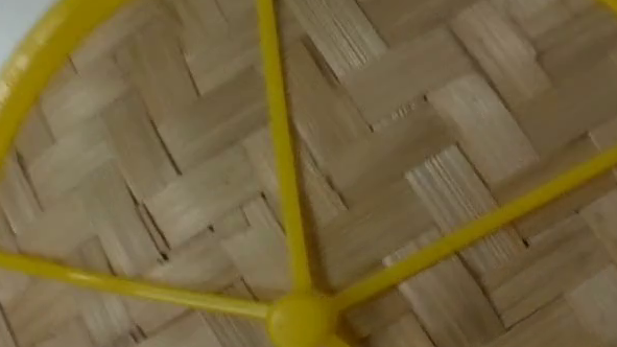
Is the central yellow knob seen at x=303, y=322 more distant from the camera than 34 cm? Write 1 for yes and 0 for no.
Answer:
0
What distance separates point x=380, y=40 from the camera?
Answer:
It's 22.7 cm away.
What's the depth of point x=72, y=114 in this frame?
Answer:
I'd say 24.4 cm.
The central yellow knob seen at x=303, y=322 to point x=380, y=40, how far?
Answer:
That's roughly 6.9 cm.
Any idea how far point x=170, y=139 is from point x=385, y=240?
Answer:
My estimate is 6.0 cm.
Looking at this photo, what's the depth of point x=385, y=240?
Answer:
Roughly 21.8 cm from the viewpoint.
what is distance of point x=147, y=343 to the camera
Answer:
About 23.1 cm from the camera.
